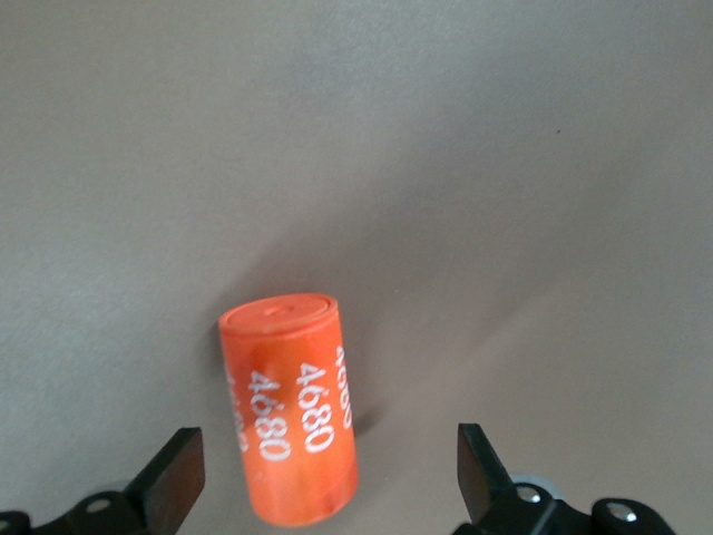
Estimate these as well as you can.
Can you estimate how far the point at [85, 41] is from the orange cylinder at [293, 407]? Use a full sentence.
The segment joining the orange cylinder at [293, 407] and the point at [85, 41] has a length of 15 centimeters.

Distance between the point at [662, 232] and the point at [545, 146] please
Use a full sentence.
Measured point to point, the point at [662, 232] and the point at [545, 146] are 9 centimeters apart.

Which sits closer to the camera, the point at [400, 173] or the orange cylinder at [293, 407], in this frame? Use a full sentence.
In the depth comparison of the point at [400, 173] and the orange cylinder at [293, 407], the closer one is the orange cylinder at [293, 407].

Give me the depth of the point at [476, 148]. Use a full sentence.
As far as I can tell, the point at [476, 148] is 20 centimeters from the camera.

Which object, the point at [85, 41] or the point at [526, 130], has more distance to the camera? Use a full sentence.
Of the point at [85, 41] and the point at [526, 130], the one sitting further away is the point at [526, 130].

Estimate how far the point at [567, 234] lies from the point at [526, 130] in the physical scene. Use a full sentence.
The point at [567, 234] lies at a distance from the point at [526, 130] of about 6 centimeters.

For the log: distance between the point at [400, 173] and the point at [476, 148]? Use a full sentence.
The vector from the point at [400, 173] to the point at [476, 148] has a length of 4 centimeters.

